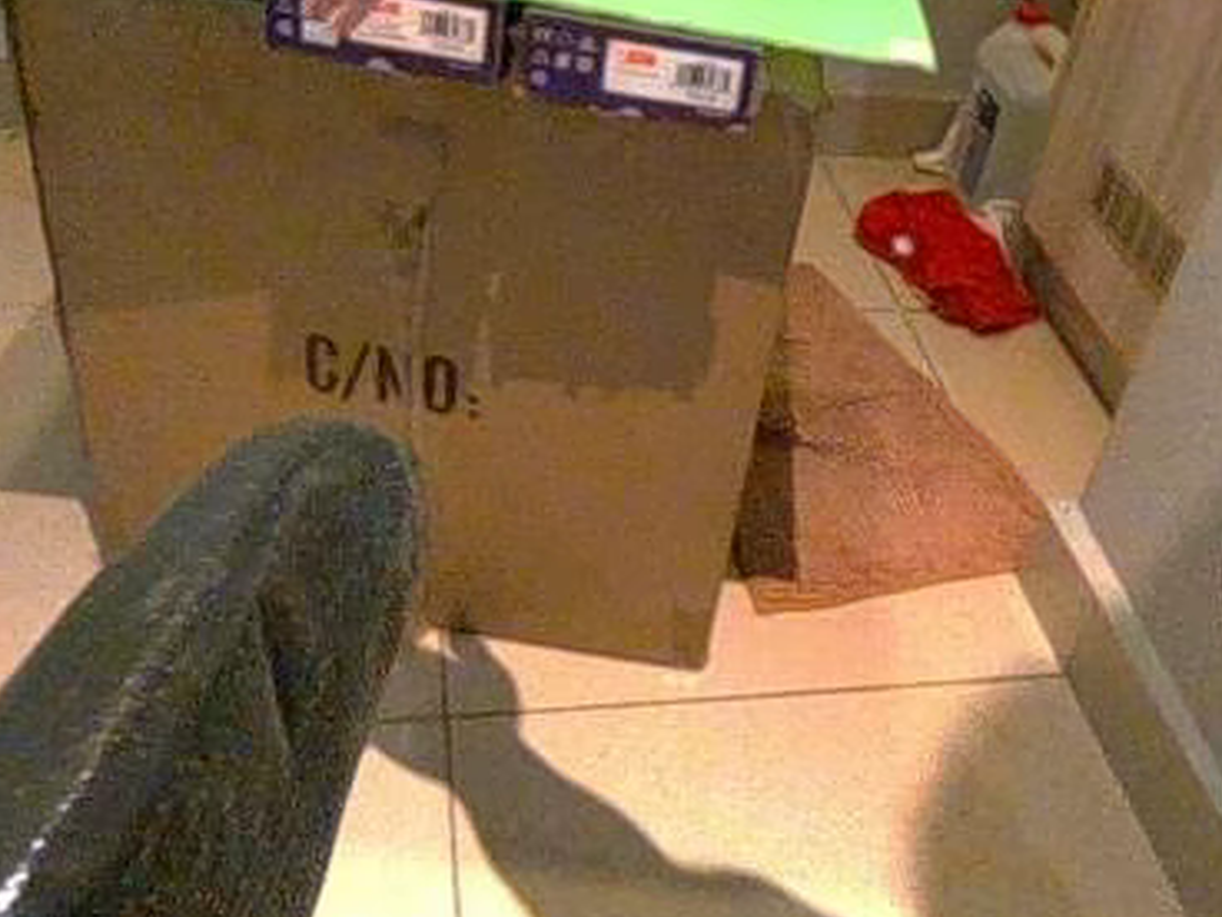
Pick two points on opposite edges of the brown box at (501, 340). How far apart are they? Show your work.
True size ≈ 47.1 cm
Opposite edges: (52, 249), (759, 393)
Size in pixels = √((759 - 52)² + (393 - 249)²) = 722 px
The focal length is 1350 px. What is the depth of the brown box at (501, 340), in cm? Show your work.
Depth = focal length · true size / size in pixels = 1350 · 47.1 / 722 = 88.1 cm
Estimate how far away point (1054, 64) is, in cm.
153.5
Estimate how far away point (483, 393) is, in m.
0.91
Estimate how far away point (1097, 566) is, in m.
1.11
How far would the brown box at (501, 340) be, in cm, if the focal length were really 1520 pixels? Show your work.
Depth = focal length · true size / size in pixels = 1520 · 47.1 / 722 = 99.2 cm
